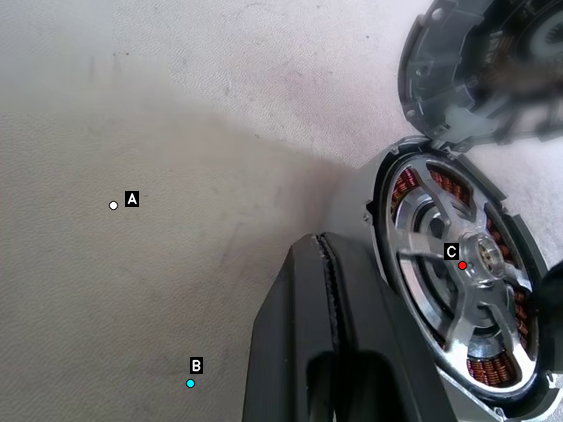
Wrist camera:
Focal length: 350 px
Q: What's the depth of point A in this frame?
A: 0.096 meters.
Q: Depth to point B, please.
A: 0.085 meters.
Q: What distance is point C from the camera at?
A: 0.102 meters.
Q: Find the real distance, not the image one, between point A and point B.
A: 0.052 meters.
